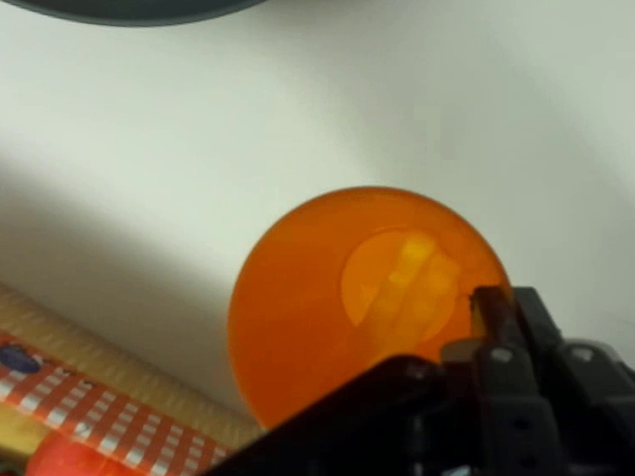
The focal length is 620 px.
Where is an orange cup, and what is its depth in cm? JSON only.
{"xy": [328, 316], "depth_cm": 18.7}
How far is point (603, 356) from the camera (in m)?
0.129
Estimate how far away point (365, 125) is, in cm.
30.3
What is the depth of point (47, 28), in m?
0.279
